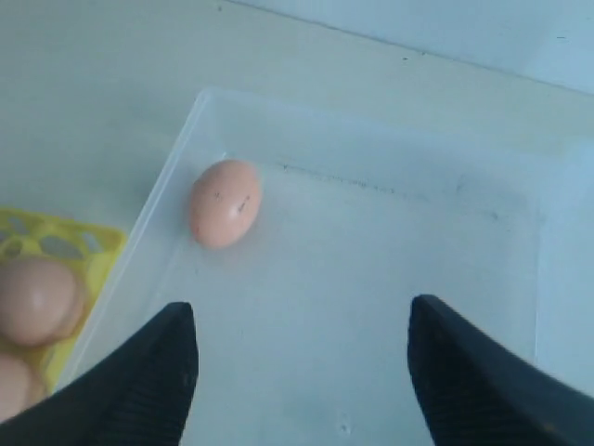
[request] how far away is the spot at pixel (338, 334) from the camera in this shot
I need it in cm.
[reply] The distance from the camera to the spot at pixel (338, 334) is 27.4 centimetres.
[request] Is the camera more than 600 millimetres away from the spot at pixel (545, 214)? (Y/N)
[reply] N
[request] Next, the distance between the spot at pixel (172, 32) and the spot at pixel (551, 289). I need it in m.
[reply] The actual distance between the spot at pixel (172, 32) and the spot at pixel (551, 289) is close to 0.345 metres.
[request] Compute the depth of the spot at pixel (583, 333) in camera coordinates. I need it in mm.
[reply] The spot at pixel (583, 333) appears at a camera distance of 277 millimetres.
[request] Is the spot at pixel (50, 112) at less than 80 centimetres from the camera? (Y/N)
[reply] Y
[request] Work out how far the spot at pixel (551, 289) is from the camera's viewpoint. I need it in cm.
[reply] The spot at pixel (551, 289) is at a depth of 28.9 centimetres.
